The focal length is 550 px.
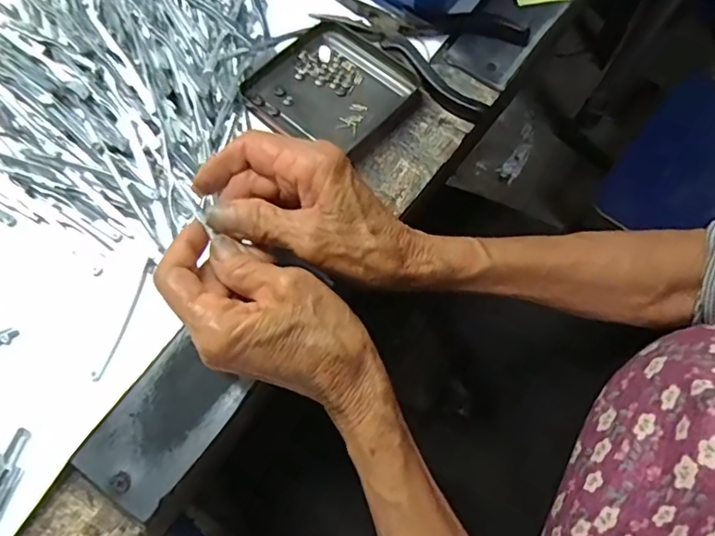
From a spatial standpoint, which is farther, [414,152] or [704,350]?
[414,152]

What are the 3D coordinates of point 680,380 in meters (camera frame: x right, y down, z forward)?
(0.164, 0.057, 0.280)

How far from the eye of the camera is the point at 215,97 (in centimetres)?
38.3

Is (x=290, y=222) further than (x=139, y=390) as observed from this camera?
No

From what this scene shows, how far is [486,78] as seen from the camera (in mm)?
404

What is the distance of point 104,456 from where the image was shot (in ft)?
0.949

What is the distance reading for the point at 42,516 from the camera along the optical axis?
0.942 feet

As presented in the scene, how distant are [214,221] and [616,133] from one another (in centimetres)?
108.8

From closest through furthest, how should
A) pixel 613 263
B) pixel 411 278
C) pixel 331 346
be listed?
1. pixel 331 346
2. pixel 411 278
3. pixel 613 263

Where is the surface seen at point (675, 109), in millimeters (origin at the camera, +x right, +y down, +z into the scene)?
(652, -325, 1130)

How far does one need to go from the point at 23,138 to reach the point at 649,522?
432 mm

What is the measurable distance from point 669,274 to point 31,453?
0.366 meters

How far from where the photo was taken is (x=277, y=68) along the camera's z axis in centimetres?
40.6

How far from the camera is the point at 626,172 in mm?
1180

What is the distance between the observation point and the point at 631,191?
1.184m

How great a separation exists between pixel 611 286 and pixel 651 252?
3.2 cm

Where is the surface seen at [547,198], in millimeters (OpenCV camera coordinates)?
(407, -150, 1183)

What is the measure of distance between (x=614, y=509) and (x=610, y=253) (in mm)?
135

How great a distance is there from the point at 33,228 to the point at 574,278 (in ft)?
1.099

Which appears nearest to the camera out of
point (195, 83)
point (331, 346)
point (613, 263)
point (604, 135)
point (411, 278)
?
point (331, 346)

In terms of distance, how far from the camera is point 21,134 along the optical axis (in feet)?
1.227

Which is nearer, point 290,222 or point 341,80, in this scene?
point 290,222

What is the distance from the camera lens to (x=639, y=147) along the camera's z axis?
1.152m
